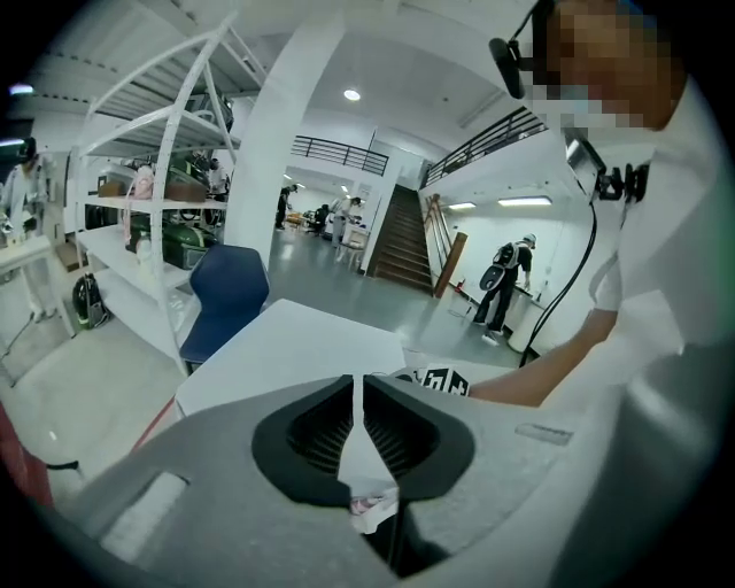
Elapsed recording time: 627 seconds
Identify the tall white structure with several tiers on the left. It is a metal shelving unit holding various items.
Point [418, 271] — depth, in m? 3.50
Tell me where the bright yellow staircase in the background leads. The staircase is brown, not yellow; it leads to an upper level.
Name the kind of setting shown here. A large indoor workspace
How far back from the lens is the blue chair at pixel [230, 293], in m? 0.83
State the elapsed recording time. 627 seconds
